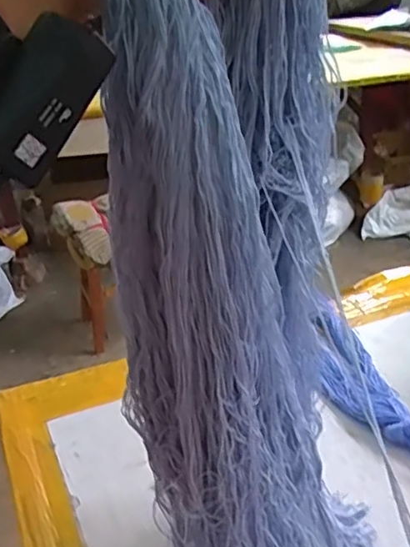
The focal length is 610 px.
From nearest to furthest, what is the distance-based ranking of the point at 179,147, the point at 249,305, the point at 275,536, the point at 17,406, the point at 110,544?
1. the point at 179,147
2. the point at 249,305
3. the point at 275,536
4. the point at 110,544
5. the point at 17,406

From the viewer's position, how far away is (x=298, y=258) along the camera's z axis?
40.6 cm

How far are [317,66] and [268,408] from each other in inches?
8.28

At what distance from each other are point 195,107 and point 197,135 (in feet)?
0.046

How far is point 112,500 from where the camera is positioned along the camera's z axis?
0.571 metres

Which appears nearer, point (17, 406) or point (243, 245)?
point (243, 245)

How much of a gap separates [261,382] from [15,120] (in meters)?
0.206

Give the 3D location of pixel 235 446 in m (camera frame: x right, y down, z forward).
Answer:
(0.020, 0.112, 0.380)

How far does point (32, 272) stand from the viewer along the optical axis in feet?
7.772

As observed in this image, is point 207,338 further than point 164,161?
Yes

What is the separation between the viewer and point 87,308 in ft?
6.913

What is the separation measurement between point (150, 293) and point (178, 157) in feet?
0.287

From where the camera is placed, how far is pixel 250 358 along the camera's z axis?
1.200 feet

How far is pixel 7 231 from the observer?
2306mm

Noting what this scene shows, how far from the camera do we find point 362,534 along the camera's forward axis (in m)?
0.498

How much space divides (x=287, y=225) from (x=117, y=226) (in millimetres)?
108

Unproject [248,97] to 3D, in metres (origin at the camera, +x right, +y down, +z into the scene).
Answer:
(0.027, -0.102, 0.368)

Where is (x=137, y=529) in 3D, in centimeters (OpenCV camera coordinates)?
(-6.0, 22.9, 52.7)

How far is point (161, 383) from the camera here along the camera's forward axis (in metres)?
0.404

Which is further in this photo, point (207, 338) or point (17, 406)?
point (17, 406)

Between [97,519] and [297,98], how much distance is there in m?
0.414

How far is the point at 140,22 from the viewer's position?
0.300 metres

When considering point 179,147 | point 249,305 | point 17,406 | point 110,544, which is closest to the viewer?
point 179,147
